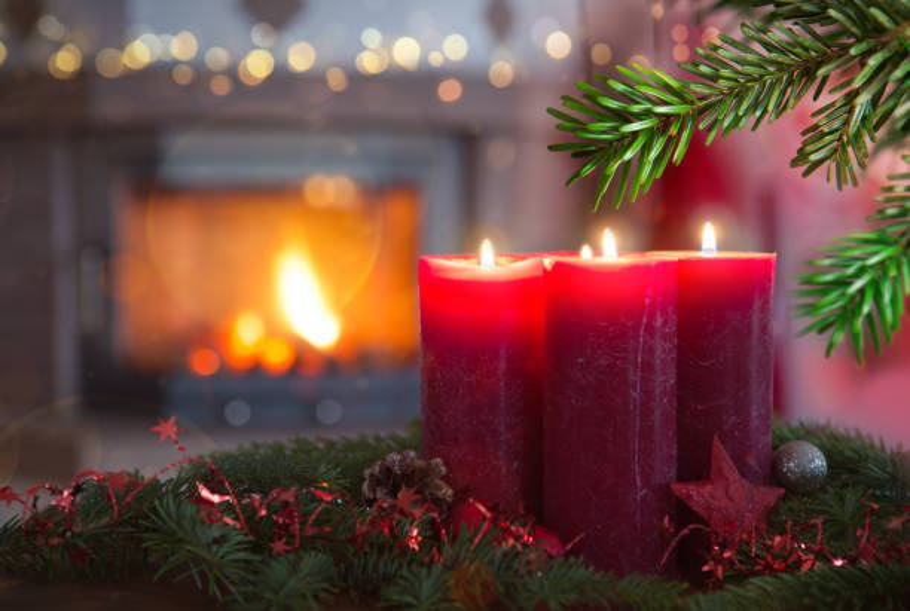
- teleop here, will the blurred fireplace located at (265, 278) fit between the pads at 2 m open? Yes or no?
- yes
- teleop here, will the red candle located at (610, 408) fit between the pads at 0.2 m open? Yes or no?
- yes
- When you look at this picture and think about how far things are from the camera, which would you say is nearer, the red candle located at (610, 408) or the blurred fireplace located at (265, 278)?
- the red candle
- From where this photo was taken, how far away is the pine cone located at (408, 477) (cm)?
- 61.0 cm
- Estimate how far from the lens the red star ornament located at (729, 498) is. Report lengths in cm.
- 60.2 cm
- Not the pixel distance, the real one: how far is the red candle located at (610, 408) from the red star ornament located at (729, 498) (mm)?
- 77 mm
